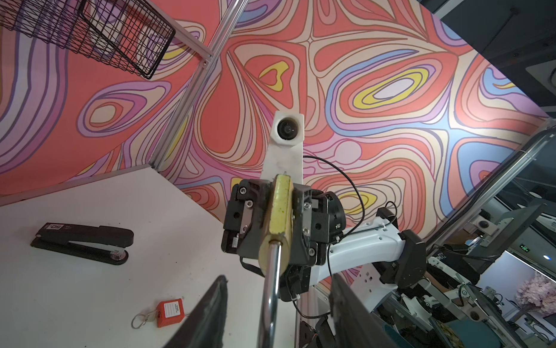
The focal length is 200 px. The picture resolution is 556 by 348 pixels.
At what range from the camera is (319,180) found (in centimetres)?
75.4

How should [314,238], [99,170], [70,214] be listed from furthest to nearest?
[99,170] > [70,214] > [314,238]

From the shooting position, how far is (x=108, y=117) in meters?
0.537

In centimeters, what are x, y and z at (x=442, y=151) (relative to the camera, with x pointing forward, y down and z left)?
(68.3, -7.2, -56.1)

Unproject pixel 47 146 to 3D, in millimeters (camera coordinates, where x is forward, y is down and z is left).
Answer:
(445, -56, 512)

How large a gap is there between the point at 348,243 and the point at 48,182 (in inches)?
27.60

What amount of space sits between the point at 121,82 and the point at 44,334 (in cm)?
49.2

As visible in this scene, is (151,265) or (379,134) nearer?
(151,265)

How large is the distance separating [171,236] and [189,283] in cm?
14.7

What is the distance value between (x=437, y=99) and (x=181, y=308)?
2.975ft

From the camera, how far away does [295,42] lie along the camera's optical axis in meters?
0.679

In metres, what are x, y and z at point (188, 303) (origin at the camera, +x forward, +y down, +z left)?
(0.471, 0.283, 0.209)

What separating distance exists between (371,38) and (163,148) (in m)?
0.834

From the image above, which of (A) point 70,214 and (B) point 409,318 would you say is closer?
(A) point 70,214

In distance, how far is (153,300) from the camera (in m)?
0.428

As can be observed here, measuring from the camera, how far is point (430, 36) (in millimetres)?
616

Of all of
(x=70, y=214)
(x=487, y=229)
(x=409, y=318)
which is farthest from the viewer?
(x=409, y=318)

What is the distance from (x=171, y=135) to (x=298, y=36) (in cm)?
58.0

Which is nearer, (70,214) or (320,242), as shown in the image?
(320,242)

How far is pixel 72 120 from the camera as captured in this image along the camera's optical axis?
461 mm

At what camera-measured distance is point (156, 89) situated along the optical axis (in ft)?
2.037

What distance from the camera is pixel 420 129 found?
0.676 m

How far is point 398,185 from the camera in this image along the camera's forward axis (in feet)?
2.373
